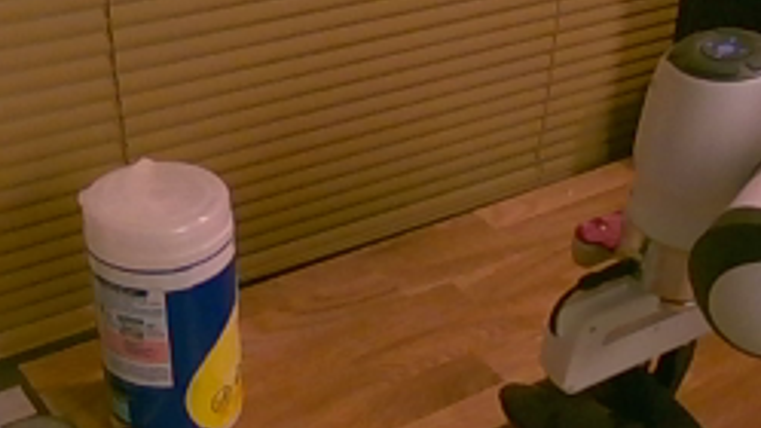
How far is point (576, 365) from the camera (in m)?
0.844
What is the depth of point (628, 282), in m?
0.841
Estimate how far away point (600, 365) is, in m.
0.862
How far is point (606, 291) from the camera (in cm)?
83.3
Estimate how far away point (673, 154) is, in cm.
75.6
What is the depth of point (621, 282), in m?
0.837
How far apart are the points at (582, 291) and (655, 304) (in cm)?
6.5
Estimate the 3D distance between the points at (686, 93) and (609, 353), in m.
0.210
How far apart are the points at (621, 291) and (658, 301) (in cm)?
3.2
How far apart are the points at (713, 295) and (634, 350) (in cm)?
18.7
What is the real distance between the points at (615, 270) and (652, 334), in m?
0.075
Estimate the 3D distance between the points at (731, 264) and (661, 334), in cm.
20.9
